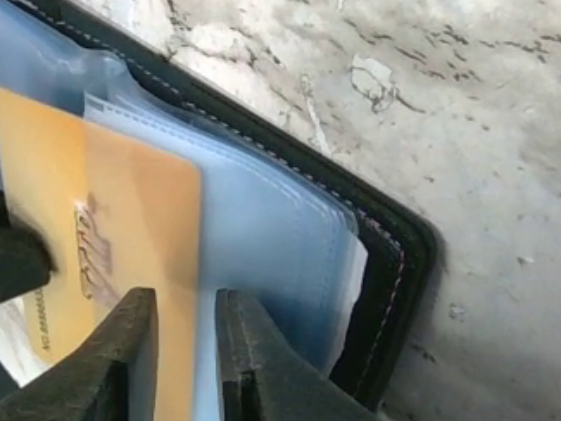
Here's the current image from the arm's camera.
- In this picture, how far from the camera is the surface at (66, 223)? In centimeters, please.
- ~16.8 cm
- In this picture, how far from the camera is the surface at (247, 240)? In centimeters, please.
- ~14.0 cm
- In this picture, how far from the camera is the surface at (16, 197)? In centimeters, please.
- ~17.3 cm
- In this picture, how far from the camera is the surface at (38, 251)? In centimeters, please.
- ~17.3 cm
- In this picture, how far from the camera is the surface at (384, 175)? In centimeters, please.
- ~11.9 cm
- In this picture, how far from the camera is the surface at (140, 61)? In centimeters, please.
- ~14.9 cm
